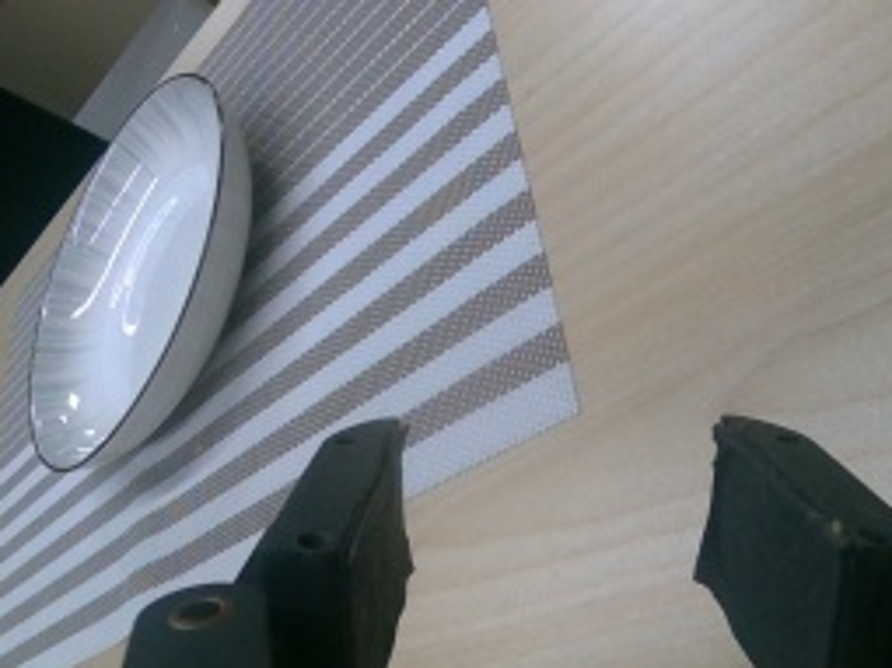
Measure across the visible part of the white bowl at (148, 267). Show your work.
True size: about 17.3 cm
Opposite edges: (82, 462), (209, 81)
Size in the image = sqrt((209 - 82)^2 + (462 - 81)^2) = 402 px
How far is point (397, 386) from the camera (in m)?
0.231
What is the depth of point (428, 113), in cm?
25.1
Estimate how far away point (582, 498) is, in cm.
17.7
